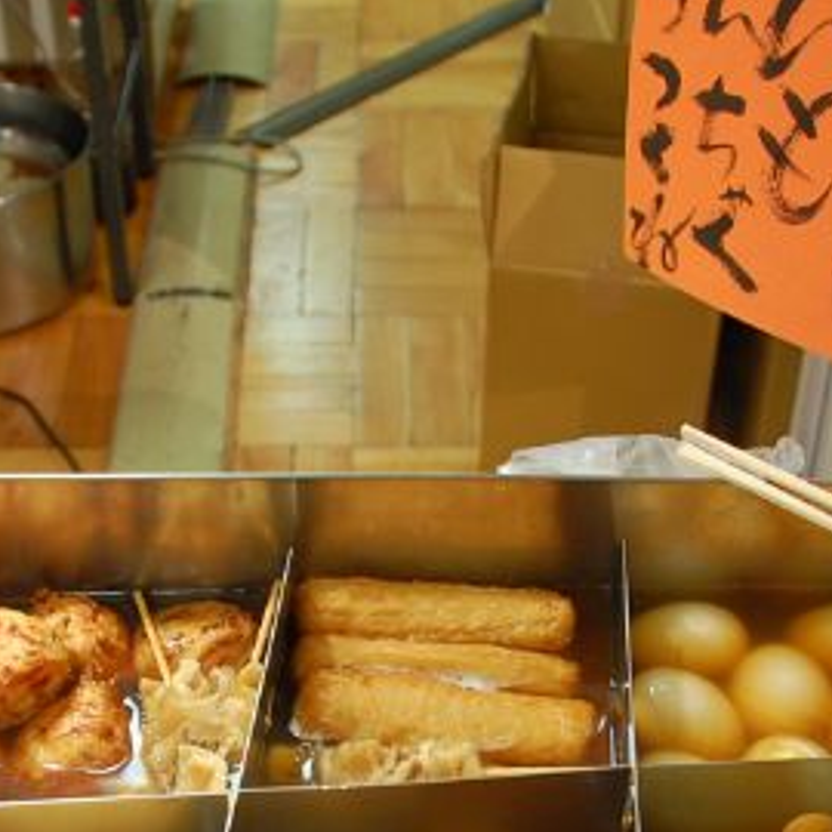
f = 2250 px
In the depth comparison of the spot at (x=300, y=744) and the spot at (x=722, y=29), the closer one is the spot at (x=722, y=29).
Taking depth into account, the cardboard box seen at (x=577, y=272) and the spot at (x=306, y=620) are 19.8 inches apart.
The direct distance between the spot at (x=722, y=29) and the spot at (x=774, y=130) works out to 1.6 inches.
From the camera's viewpoint, the closer of the cardboard box seen at (x=577, y=272) and the spot at (x=306, y=620) is the spot at (x=306, y=620).
The spot at (x=774, y=130) sits 31.1 inches from the camera.
